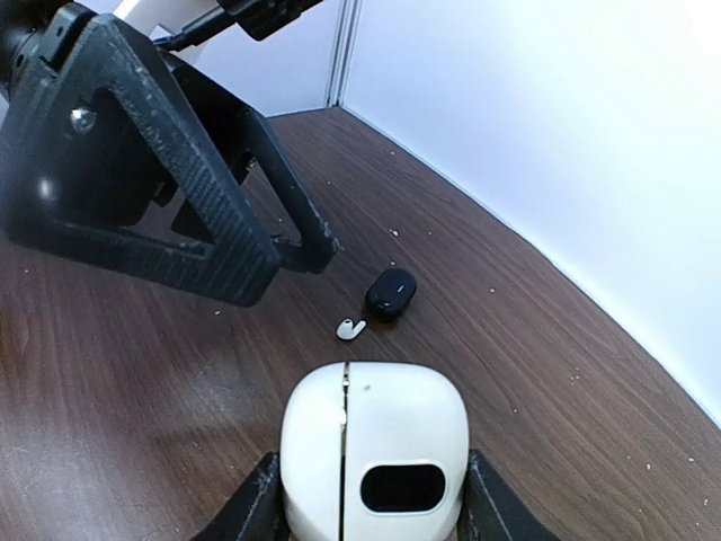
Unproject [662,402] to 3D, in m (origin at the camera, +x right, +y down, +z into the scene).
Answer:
(0.369, 0.168, 0.354)

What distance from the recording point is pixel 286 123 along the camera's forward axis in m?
0.642

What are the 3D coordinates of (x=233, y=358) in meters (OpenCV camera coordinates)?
(-0.115, 0.079, 0.312)

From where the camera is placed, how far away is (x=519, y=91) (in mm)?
475

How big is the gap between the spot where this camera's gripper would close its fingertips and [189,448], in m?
0.223

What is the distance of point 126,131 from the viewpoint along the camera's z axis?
8.5 cm

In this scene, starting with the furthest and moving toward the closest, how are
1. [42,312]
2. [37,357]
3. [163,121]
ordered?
[42,312] > [37,357] > [163,121]

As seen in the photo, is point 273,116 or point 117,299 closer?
point 117,299

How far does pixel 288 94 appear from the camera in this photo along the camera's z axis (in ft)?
2.293

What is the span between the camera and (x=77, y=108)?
7.1 cm

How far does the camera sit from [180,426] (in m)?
0.258

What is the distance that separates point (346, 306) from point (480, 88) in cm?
39.2

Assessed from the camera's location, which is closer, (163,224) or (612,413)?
(612,413)

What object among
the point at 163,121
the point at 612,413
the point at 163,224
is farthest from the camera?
the point at 163,224

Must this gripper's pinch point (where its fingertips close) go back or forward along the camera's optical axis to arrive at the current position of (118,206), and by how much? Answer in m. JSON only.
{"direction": "forward", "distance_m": 0.026}

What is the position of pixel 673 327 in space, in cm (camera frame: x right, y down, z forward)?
(41.9, 8.1, 40.0)

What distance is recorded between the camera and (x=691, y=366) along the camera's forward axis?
0.386 meters

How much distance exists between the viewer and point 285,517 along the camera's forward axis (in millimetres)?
79

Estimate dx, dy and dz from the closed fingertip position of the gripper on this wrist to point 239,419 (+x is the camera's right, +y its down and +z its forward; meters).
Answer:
(-0.102, 0.065, 0.183)

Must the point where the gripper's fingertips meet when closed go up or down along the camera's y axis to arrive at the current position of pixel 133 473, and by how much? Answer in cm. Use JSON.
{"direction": "down", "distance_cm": 9.9}

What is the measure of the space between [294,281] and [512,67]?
420 mm

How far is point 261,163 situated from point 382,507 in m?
0.137

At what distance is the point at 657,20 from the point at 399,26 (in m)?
0.430

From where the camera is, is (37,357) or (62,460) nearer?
(62,460)

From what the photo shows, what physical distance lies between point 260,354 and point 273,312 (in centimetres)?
4.8

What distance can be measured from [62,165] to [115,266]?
0.032 metres

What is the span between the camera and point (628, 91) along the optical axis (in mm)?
361
